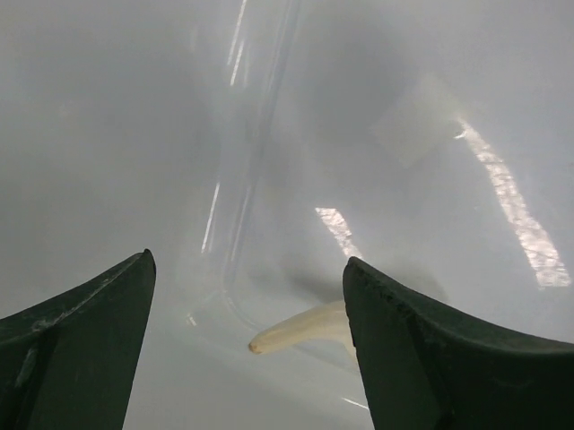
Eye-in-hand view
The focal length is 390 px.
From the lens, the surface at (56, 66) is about 0.242 meters away.
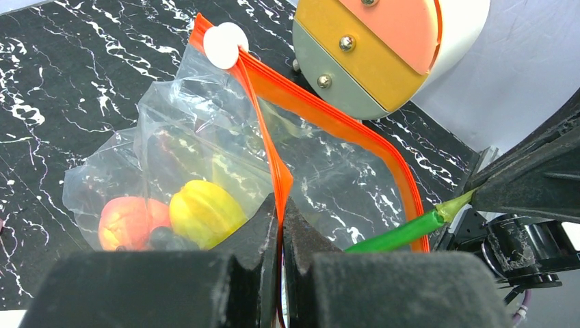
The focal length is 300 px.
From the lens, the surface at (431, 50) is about 0.337 meters away.
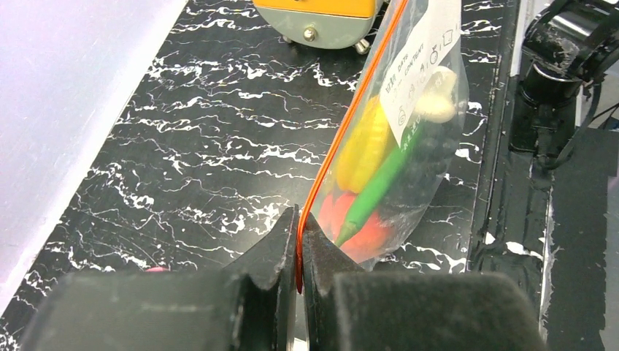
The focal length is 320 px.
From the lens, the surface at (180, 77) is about 0.671 meters away.
